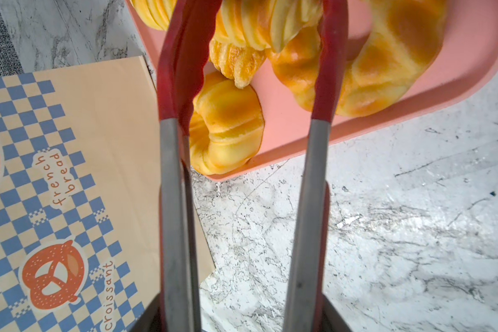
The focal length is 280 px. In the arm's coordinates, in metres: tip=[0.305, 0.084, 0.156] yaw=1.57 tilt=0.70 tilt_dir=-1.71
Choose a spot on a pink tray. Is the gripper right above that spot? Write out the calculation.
Pink tray: pixel (479, 31)
Going straight down, the gripper lands at: (238, 309)
Error right in the image: about 0.042 m
Error up in the image: about 0.083 m
Image right, in the arm's axes = (cos(yaw), sin(yaw)) = (cos(1.57), sin(1.57)) = (0.001, 1.000)
Image up, in the arm's axes = (-sin(yaw), cos(yaw)) = (-1.000, 0.001)
Move = error right * image right + error up * image up = 0.042 * (0.001, 1.000) + 0.083 * (-1.000, 0.001) = (-0.083, 0.042) m
Goal = tip + move = (0.305, 0.084) + (-0.083, 0.042) = (0.222, 0.126) m
Distance to move = sqrt((-0.083)^2 + 0.042^2) = 0.093 m
Lined up (within 0.02 m)? 0.093 >= 0.02, so no
